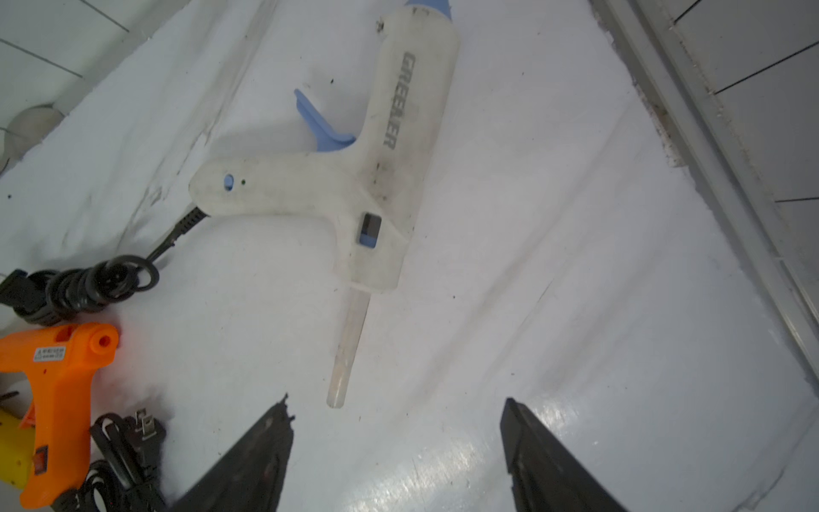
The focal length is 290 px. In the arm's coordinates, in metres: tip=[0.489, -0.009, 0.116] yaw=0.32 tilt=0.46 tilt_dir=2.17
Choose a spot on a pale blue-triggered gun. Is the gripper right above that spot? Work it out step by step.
Pale blue-triggered gun: pixel (389, 154)
Spot straight below the gripper: (419, 335)
Gap right in the image ≈ -0.013 m
Gap up in the image ≈ 0.097 m
Image right, in the arm's axes = (cos(yaw), sin(yaw)) = (cos(0.32), sin(0.32)) = (0.949, 0.315)
Image up, in the arm's axes = (-sin(yaw), cos(yaw)) = (-0.315, 0.949)
Move = gap right × image right + gap up × image up = -0.013 × (0.949, 0.315) + 0.097 × (-0.315, 0.949) = (-0.043, 0.088) m
Goal = tip + move = (0.489, -0.009) + (-0.043, 0.088) = (0.446, 0.079) m
Distance to move = √((-0.043)² + 0.088²) = 0.098 m
Lined up (within 0.02 m)? 0.098 ≥ 0.02, so no
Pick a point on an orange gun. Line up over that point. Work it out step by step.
Orange gun: pixel (58, 376)
Spot straight below the gripper: (419, 335)
Gap right in the image ≈ -0.249 m
Gap up in the image ≈ -0.032 m
Image right, in the arm's axes = (cos(yaw), sin(yaw)) = (cos(0.32), sin(0.32)) = (0.949, 0.315)
Image up, in the arm's axes = (-sin(yaw), cos(yaw)) = (-0.315, 0.949)
Move = gap right × image right + gap up × image up = -0.249 × (0.949, 0.315) + (-0.032) × (-0.315, 0.949) = (-0.226, -0.109) m
Goal = tip + move = (0.489, -0.009) + (-0.226, -0.109) = (0.263, -0.118) m
Distance to move = √((-0.226)² + (-0.109)²) = 0.251 m
Lined up before the move (within 0.02 m)? 0.251 ≥ 0.02, so no
